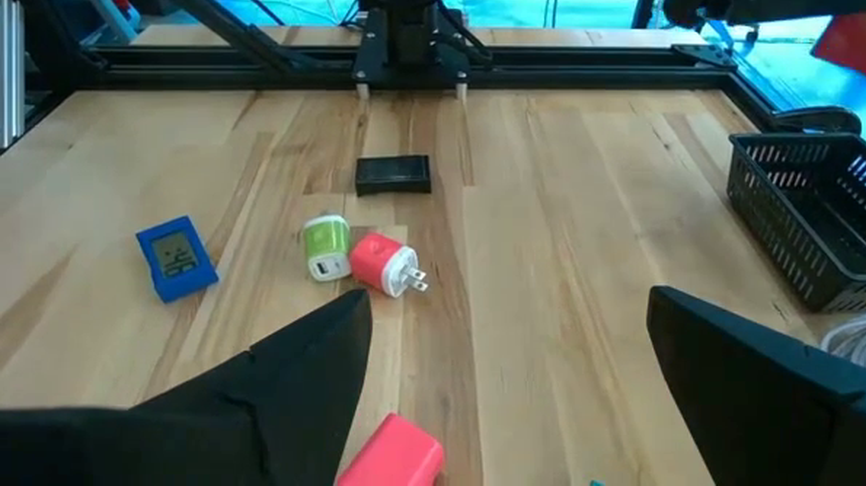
In the camera view, is neither 'the gripper is right of the pink block located at (399, 459)' nor 'the pink block located at (399, 459) is left of the gripper' false?
(A) no
(B) yes
Answer: B
Should a hand pushing the pink block located at (399, 459) toward the gripper rest on its right side, camera's view?
(A) yes
(B) no
Answer: B
